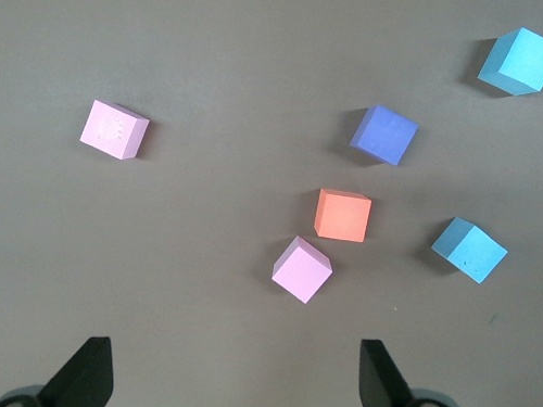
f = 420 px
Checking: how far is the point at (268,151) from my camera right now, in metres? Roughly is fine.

0.62

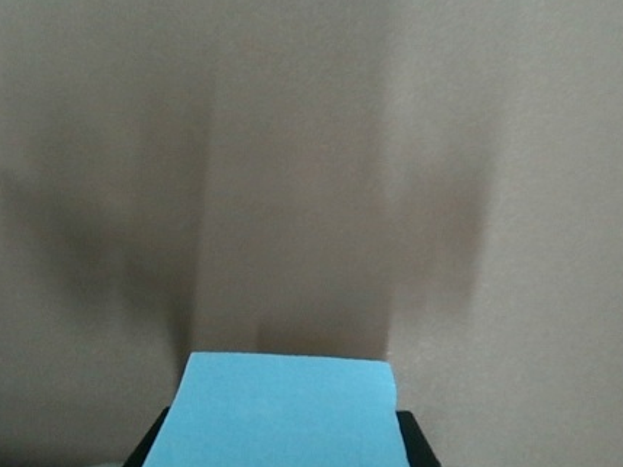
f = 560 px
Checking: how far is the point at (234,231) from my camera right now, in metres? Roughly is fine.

0.17

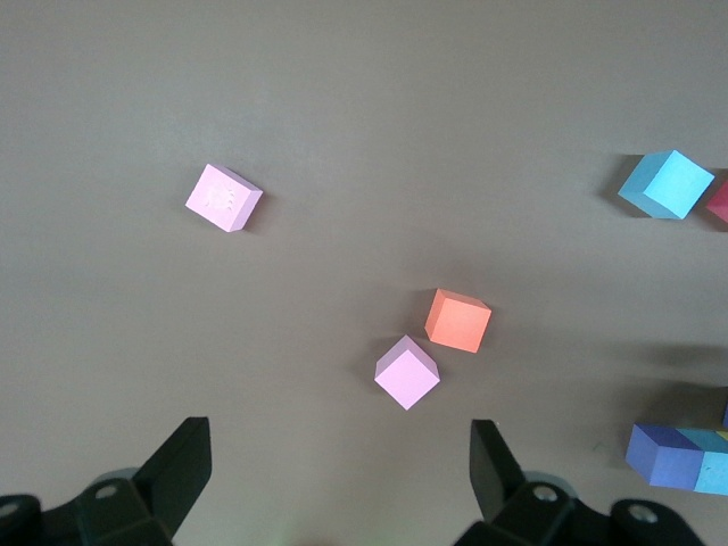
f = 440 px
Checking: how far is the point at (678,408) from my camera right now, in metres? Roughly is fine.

0.64

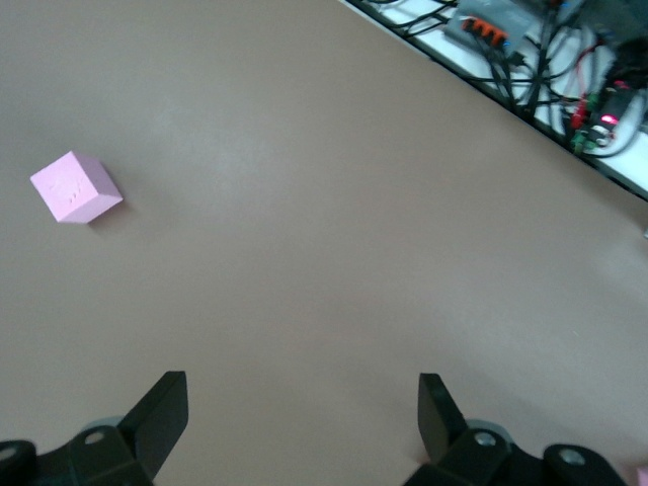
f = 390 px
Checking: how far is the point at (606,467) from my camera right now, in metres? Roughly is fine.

0.09

